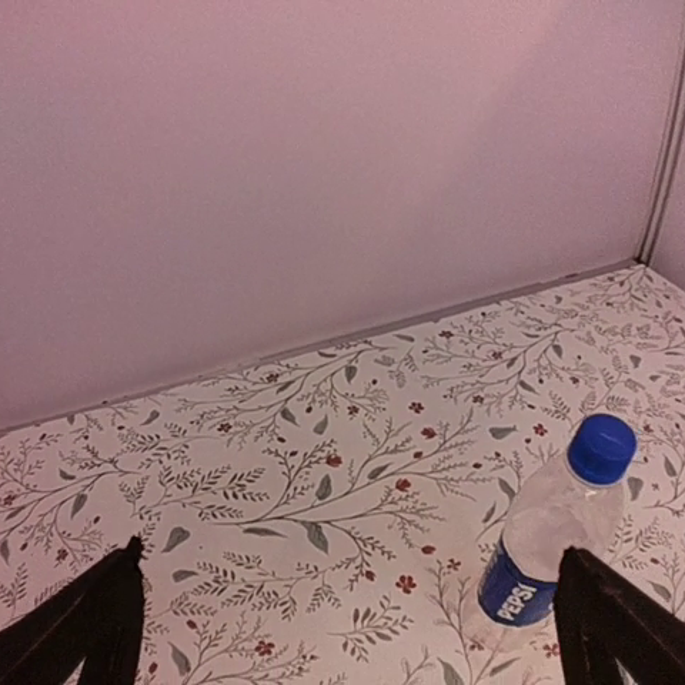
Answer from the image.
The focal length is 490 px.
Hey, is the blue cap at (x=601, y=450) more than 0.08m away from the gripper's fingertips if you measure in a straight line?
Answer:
Yes
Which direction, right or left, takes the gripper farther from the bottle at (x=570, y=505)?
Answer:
left
